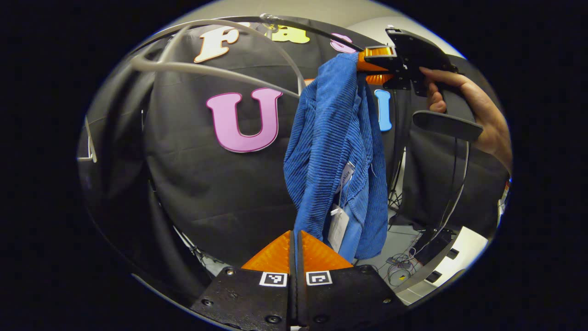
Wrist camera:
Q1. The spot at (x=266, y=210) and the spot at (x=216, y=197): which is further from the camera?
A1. spot at (x=266, y=210)

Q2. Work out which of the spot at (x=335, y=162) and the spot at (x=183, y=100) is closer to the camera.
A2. spot at (x=335, y=162)

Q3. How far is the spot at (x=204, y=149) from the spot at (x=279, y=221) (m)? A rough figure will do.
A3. 0.53

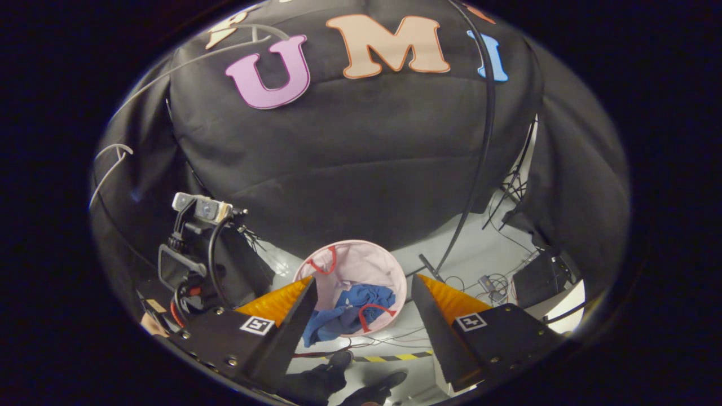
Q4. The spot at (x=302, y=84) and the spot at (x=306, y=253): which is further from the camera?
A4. spot at (x=306, y=253)

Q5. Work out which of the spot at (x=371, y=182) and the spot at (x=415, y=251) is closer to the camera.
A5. spot at (x=371, y=182)

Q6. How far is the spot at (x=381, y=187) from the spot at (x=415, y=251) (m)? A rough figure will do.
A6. 0.68

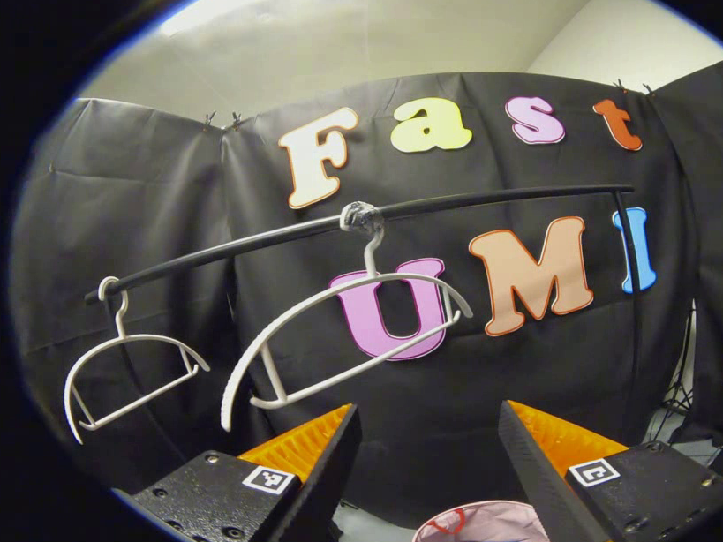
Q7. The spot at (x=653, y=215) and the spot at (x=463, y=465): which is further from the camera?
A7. spot at (x=463, y=465)

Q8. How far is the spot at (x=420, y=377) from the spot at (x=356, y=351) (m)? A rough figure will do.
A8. 0.17

